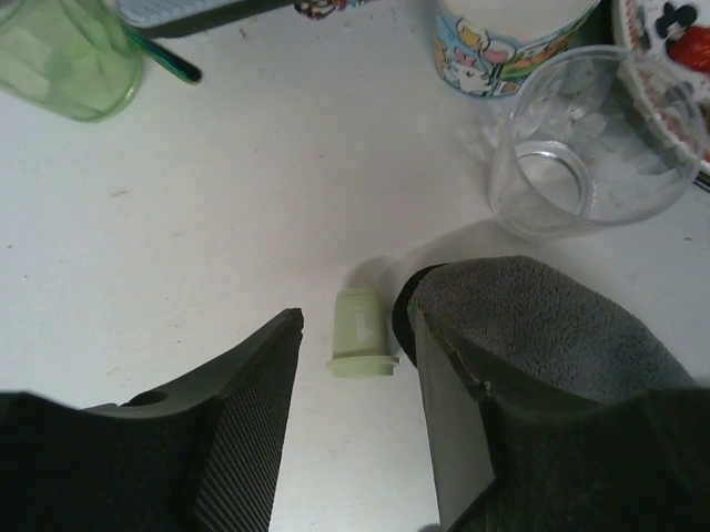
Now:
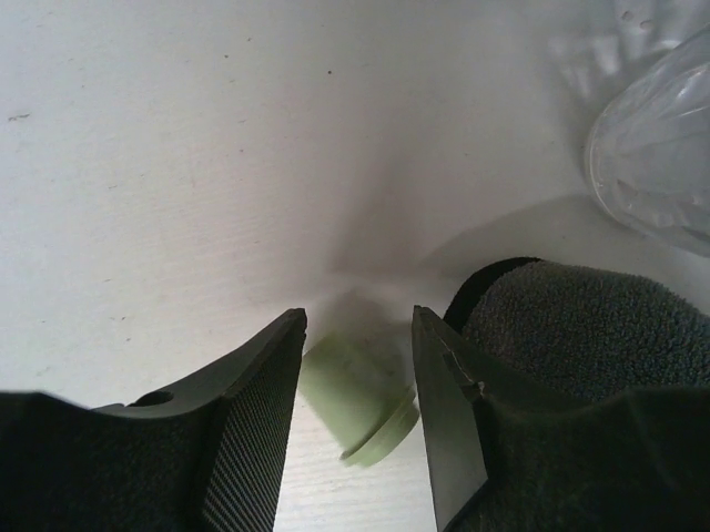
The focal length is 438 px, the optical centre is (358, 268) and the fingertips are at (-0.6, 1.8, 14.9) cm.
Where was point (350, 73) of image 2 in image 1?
[333, 156]
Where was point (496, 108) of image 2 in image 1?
[428, 170]
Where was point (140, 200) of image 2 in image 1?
[194, 241]
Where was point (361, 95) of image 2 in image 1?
[341, 168]
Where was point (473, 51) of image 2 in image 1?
[409, 139]
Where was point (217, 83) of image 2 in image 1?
[250, 166]
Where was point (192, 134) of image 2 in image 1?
[232, 198]
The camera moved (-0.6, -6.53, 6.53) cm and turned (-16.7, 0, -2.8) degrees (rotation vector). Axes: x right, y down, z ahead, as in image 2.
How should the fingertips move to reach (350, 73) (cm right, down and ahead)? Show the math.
In image 1: (333, 156)
Lens distortion: small
With the camera's turn undone = (333, 156) rotated by (16.7, 0, 2.8) degrees = (339, 3)
Shift in y = 3 - 73 = -70 px
Pixels from centre = 3 - 268 = -265 px
Depth = (focal length × move down - pixels from centre × move ahead) / shift = (438 × (-6.53) - (-265) × 6.53) / (-70) = (-2860.14 - (-1730.45)) / (-70) = -1129.69 / (-70) = 16.1 cm
Right of the camera = (x - centre x) × depth / focal length = (350 - 358) × 16.1 / 438 = -0.3 cm
Down from the camera = (y - centre y) × depth / focal length = (73 - 268) × 16.1 / 438 = -7.2 cm
From the fingertips = (right, down, depth) - fingertips = (-0.3, -7.2, 16.1) - (-0.6, 1.8, 14.9) = (0.3, -9.0, 1.2) cm
Is that point where the fingertips would close? no
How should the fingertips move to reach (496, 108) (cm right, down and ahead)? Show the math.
In image 1: (428, 170)
Lens distortion: small
With the camera's turn undone = (428, 170) rotated by (16.7, 0, 2.8) degrees = (445, 26)
Shift in y = 26 - 108 = -82 px
Pixels from centre = 26 - 268 = -242 px
Depth = (focal length × move down - pixels from centre × move ahead) / shift = (438 × (-6.53) - (-242) × 6.53) / (-82) = (-2860.14 - (-1580.26)) / (-82) = -1279.88 / (-82) = 15.6 cm
Right of the camera = (x - centre x) × depth / focal length = (496 - 358) × 15.6 / 438 = 4.9 cm
Down from the camera = (y - centre y) × depth / focal length = (108 - 268) × 15.6 / 438 = -5.7 cm
From the fingertips = (right, down, depth) - fingertips = (4.9, -5.7, 15.6) - (-0.6, 1.8, 14.9) = (5.5, -7.5, 0.7) cm
Is that point where the fingertips would close? no
